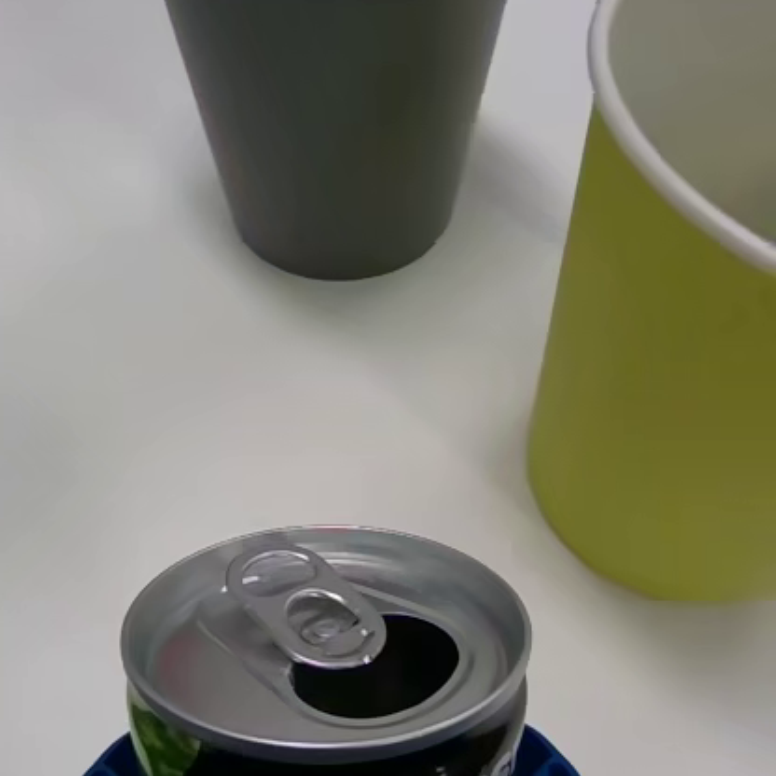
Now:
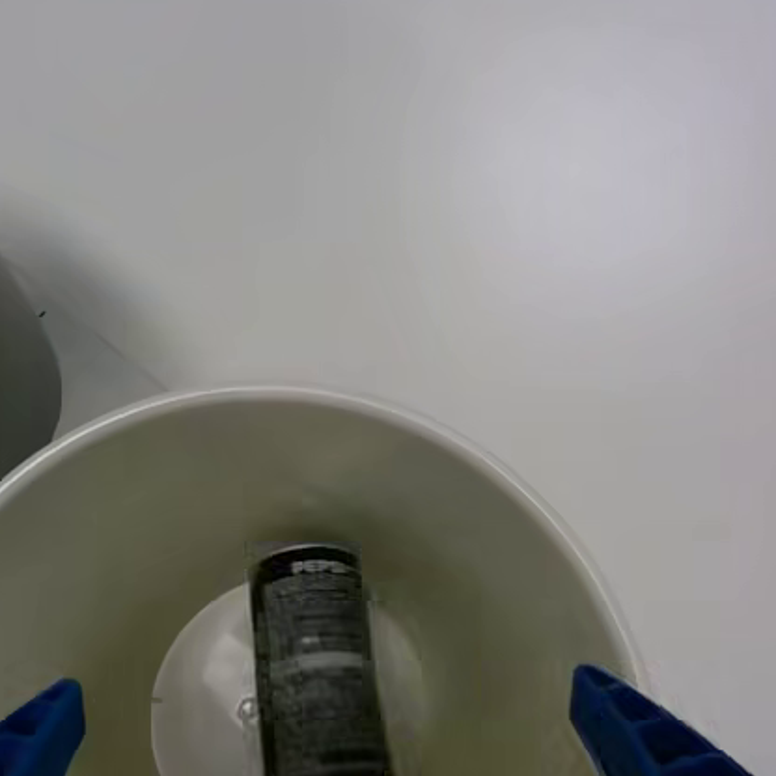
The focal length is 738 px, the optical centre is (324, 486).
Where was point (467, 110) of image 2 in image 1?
out of view
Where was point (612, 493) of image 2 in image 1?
out of view
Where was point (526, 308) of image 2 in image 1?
out of view
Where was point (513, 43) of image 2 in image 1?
out of view
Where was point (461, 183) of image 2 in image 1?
out of view
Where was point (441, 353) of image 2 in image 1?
out of view
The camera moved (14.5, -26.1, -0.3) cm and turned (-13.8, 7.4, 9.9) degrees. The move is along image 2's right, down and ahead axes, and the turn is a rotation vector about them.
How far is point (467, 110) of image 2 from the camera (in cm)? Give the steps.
In image 1: out of view, so can't triangulate
Depth ≈ 50.4 cm
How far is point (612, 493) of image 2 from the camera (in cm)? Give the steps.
In image 1: out of view, so can't triangulate
Depth ≈ 43.8 cm
